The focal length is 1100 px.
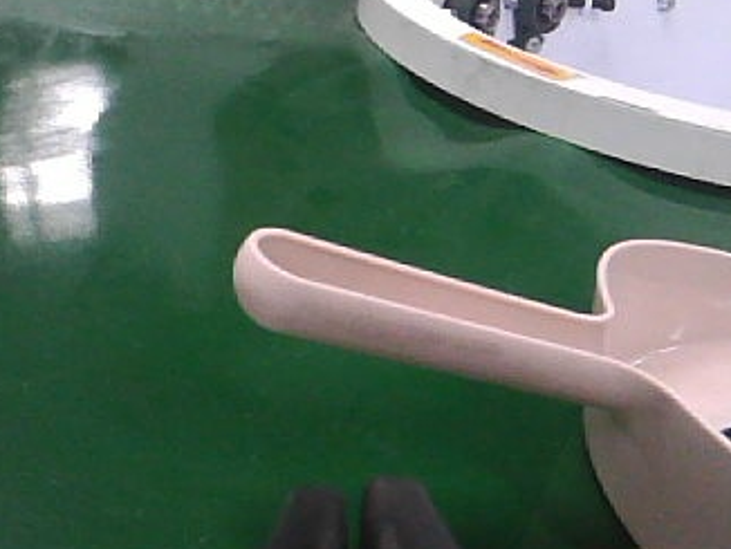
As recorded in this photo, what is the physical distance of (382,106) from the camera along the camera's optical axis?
0.68 m

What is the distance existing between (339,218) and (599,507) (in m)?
0.22

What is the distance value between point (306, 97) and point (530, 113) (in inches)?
5.35

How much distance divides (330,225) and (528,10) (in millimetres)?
622

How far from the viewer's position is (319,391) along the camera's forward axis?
1.303 feet

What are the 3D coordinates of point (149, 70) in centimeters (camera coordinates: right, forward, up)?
(-13.3, 67.6, 12.5)

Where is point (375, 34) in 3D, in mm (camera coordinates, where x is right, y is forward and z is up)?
(6, 772, 167)

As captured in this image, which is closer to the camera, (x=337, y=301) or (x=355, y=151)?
(x=337, y=301)

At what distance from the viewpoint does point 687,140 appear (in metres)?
0.62

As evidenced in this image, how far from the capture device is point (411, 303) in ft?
0.99

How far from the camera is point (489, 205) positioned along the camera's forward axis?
572 mm

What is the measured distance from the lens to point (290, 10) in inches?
33.18

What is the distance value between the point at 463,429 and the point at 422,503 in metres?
0.28

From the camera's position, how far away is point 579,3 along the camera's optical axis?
1109 millimetres

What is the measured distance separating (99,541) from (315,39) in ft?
1.74

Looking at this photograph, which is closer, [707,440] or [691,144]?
[707,440]

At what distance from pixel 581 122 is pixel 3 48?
349 millimetres

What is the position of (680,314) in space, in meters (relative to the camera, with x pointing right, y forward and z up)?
(0.125, 0.443, -0.016)

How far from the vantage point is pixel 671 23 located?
115.0 centimetres

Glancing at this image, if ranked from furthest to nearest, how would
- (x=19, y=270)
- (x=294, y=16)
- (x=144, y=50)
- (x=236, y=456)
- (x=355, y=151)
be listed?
(x=294, y=16)
(x=144, y=50)
(x=355, y=151)
(x=19, y=270)
(x=236, y=456)

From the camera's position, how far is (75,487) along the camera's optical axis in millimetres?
333

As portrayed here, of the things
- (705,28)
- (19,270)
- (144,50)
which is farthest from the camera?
(705,28)

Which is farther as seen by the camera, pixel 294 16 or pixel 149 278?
pixel 294 16
